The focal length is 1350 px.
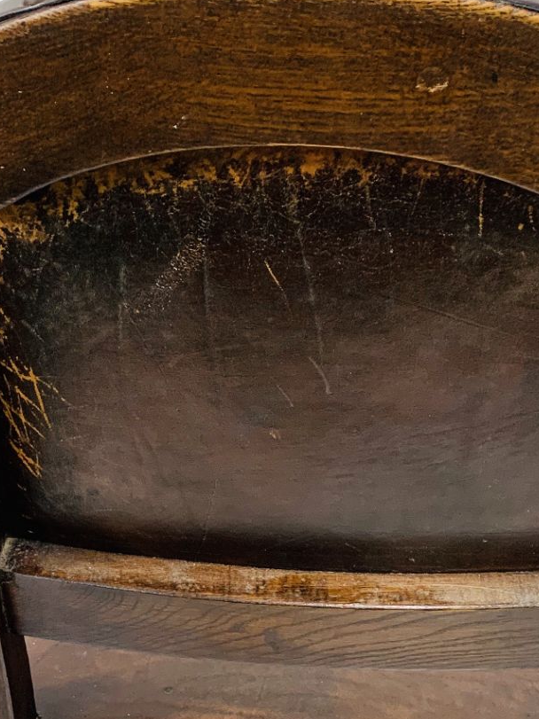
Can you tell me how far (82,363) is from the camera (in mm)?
717

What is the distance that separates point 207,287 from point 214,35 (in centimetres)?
13

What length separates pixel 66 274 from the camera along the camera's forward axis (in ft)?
2.22

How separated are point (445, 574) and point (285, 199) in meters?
0.29

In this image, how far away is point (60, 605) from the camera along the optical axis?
84cm

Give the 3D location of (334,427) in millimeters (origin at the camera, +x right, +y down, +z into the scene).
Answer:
(35, 37, 725)

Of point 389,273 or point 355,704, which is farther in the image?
point 355,704

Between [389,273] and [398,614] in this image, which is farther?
[398,614]

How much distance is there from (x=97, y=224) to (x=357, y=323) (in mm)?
134

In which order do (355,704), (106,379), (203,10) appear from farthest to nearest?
(355,704), (106,379), (203,10)

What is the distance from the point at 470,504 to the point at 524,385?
0.32ft

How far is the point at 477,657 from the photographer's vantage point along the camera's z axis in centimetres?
82

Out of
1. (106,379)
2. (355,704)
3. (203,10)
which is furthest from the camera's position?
(355,704)

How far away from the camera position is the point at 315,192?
2.06 feet

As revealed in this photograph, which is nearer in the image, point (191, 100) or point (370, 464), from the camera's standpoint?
point (191, 100)

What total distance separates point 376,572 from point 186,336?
216 millimetres

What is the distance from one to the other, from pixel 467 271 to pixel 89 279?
7.3 inches

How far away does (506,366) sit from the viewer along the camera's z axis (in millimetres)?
693

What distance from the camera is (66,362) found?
0.72 meters

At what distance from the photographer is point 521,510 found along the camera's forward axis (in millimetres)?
776

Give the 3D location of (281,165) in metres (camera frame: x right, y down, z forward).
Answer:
(0.01, -0.09, 0.62)

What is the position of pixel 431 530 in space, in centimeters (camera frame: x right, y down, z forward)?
(9, 10, 79)

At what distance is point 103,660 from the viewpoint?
982 millimetres
